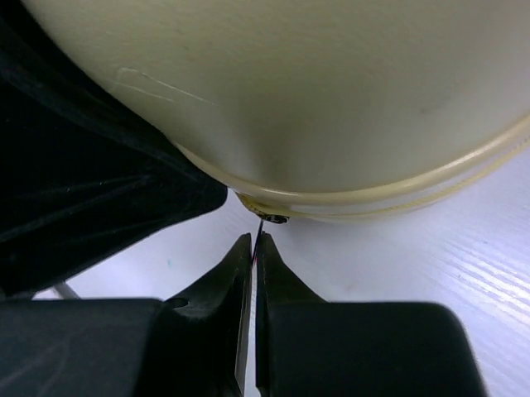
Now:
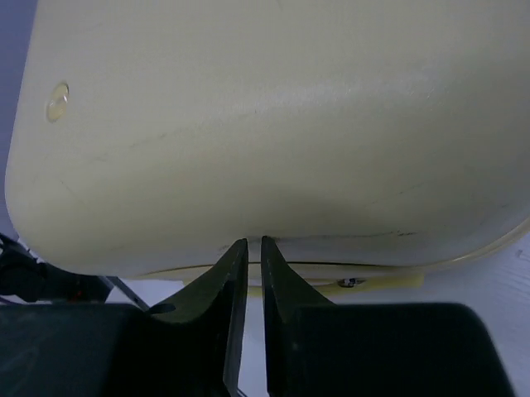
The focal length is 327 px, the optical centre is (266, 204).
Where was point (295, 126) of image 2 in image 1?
out of view
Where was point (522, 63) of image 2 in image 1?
out of view
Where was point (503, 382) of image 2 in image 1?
on the gripper
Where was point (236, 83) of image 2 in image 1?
out of view
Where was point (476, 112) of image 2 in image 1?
out of view
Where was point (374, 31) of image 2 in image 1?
out of view
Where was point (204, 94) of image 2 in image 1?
out of view
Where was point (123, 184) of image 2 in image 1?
out of view
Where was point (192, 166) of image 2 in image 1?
out of view
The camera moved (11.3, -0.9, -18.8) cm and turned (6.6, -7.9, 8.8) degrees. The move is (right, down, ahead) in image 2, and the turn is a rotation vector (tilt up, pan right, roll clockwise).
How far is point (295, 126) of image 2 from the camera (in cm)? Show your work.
Same point in image 1: out of view, so can't triangulate
Depth by eye ≈ 11.5 cm
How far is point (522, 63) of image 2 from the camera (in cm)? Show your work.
Same point in image 1: out of view, so can't triangulate
Depth by eye ≈ 9.8 cm
